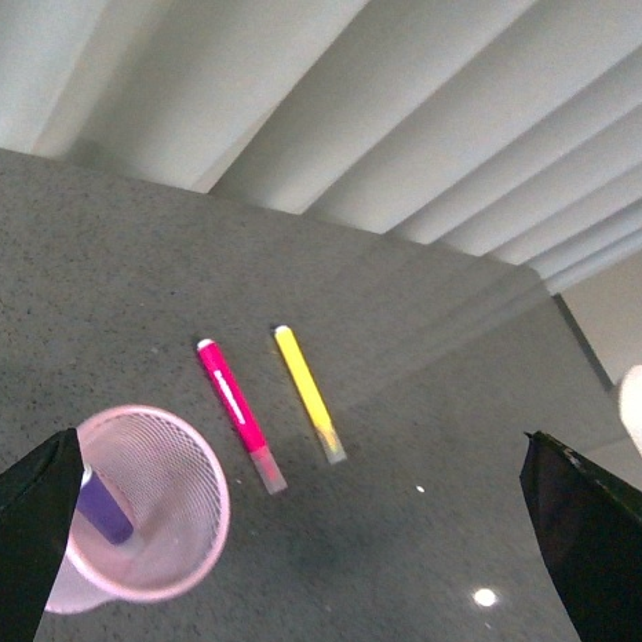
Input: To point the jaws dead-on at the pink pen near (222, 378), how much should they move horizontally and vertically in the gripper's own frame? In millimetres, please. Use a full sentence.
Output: The alignment correction needed for the pink pen near (222, 378) in the tool frame is 29 millimetres left and 178 millimetres down.
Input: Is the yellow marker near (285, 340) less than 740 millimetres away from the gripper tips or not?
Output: Yes
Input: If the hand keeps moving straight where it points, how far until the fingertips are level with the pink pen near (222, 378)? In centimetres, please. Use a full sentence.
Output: Projected onto the approach axis, the distance from the fingertips to the pink pen near (222, 378) comes to 28.8 centimetres.
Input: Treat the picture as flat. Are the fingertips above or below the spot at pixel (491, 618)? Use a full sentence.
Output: The fingertips appear above the spot at pixel (491, 618) in the picture.
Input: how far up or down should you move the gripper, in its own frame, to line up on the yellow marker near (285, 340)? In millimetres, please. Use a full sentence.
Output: The TCP, moving up or down in the gripper's frame to center on the yellow marker near (285, 340), needs to go 190 millimetres down.
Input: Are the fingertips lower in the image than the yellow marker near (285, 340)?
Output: Yes.
